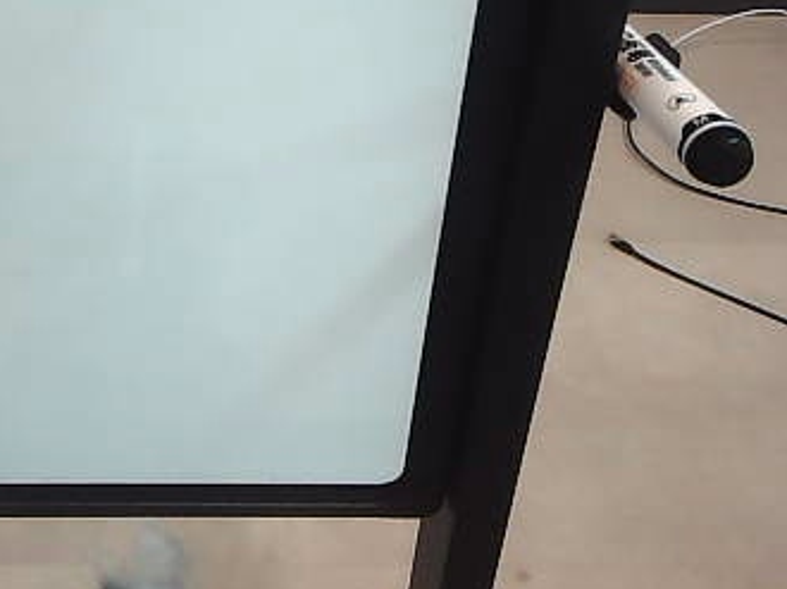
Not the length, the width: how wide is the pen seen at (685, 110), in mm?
14 millimeters
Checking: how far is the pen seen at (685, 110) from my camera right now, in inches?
10.3 inches
